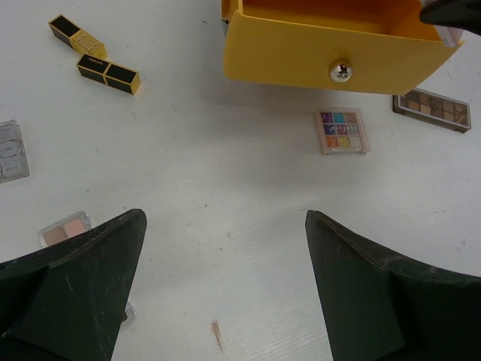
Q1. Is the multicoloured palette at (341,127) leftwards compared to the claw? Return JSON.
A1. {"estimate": false}

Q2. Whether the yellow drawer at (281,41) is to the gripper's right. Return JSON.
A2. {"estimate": true}

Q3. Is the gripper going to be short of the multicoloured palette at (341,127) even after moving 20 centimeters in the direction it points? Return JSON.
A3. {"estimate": true}

